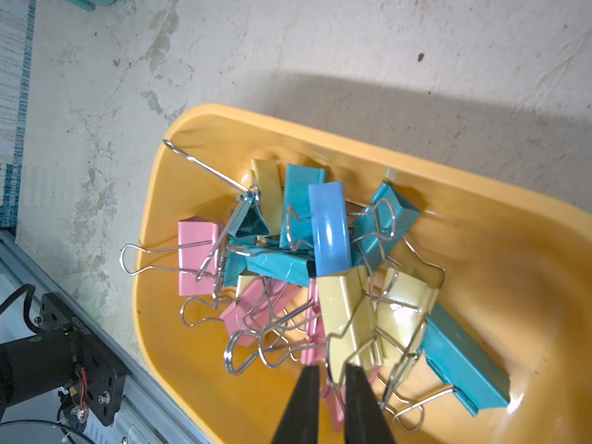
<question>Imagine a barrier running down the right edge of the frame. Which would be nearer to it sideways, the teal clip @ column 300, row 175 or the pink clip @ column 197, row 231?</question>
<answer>the teal clip</answer>
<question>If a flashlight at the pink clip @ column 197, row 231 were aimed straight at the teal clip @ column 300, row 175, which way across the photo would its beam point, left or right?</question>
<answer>right</answer>
